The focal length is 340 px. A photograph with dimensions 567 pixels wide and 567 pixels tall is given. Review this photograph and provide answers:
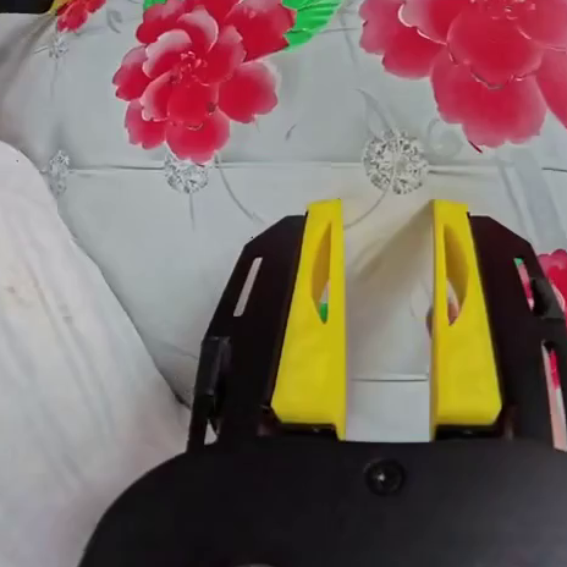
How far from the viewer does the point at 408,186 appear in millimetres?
155

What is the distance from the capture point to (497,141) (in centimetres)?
13.7

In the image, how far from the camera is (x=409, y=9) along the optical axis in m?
0.137

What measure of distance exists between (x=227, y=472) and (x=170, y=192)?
172mm

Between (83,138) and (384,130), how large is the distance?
0.677 feet

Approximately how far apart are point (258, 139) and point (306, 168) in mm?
32

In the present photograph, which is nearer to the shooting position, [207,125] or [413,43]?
[413,43]

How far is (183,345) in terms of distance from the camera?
0.691 ft

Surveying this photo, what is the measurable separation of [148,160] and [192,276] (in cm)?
7.5

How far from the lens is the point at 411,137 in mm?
150

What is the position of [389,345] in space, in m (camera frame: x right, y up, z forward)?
(0.053, -0.033, 0.173)

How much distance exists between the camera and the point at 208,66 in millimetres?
180

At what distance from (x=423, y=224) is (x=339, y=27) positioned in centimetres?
11.8

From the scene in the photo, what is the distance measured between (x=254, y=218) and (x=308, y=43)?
10.1 centimetres

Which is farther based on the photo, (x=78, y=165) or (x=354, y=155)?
(x=78, y=165)

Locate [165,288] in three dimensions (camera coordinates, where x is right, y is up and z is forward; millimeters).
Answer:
(-72, -5, 208)

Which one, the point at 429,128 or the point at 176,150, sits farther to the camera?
the point at 176,150

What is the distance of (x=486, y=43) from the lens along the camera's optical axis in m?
0.128

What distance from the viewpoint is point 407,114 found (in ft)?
0.488

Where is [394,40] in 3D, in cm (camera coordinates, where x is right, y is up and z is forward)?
(5.4, 12.7, 14.3)

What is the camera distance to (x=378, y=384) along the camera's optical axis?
0.588 ft
